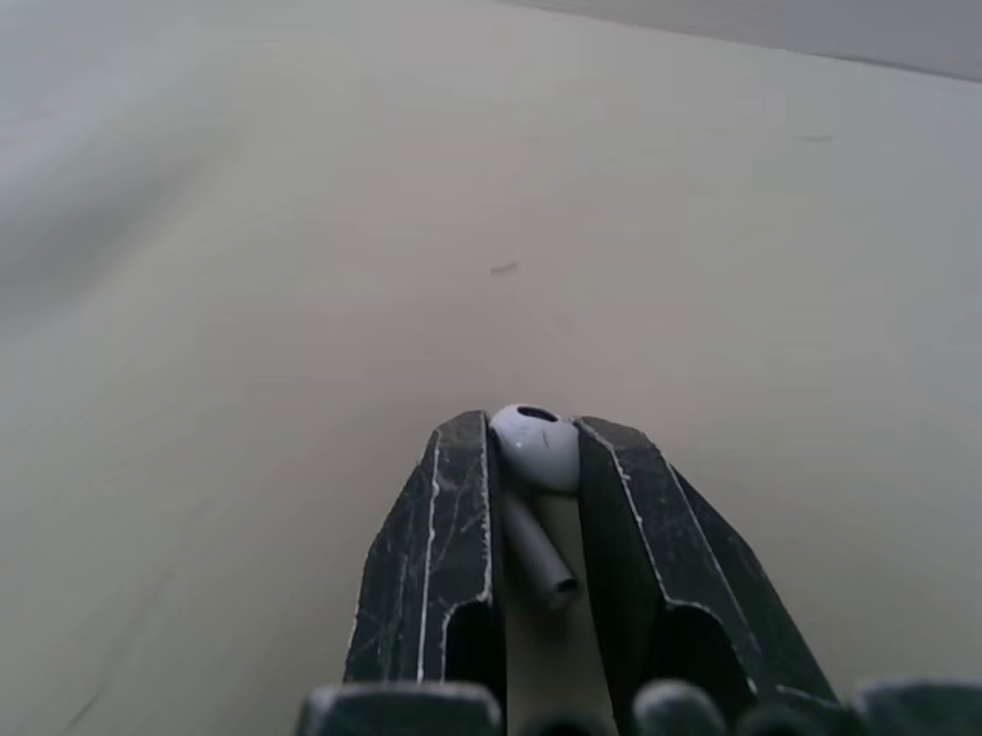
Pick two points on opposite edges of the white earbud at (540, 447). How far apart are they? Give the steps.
Actual size: about 1.5 cm
Edges: (490, 425), (579, 464)
Size in the image = sqrt((579 - 490)^2 + (464 - 425)^2) = 97 px
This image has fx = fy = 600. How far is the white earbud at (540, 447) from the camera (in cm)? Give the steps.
Depth = focal length * actual size / size in the image = 600 * 1.5 / 97 = 9.3 cm
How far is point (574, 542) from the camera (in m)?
0.09
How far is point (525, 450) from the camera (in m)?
0.09
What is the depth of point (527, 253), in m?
0.13
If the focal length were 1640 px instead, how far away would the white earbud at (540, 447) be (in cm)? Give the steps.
Depth = focal length * actual size / size in the image = 1640 * 1.5 / 97 = 25.4 cm
